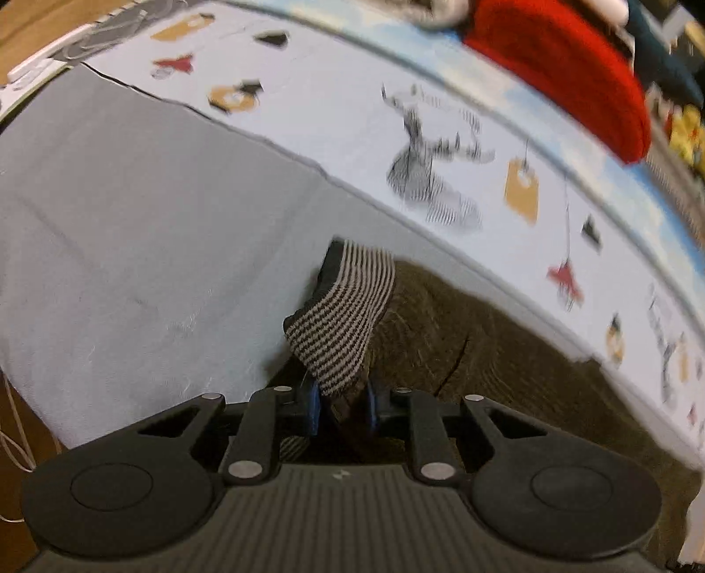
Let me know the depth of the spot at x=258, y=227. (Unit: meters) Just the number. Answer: 0.273
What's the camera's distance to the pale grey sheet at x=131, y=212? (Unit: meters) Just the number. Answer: 0.243
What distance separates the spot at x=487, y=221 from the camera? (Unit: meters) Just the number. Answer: 0.358
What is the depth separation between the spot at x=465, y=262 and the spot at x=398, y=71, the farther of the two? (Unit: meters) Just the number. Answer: 0.111
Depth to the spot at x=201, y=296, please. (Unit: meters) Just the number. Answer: 0.238
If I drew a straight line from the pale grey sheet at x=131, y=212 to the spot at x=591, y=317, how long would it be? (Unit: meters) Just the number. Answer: 0.557
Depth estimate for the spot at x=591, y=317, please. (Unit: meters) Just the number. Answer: 0.361
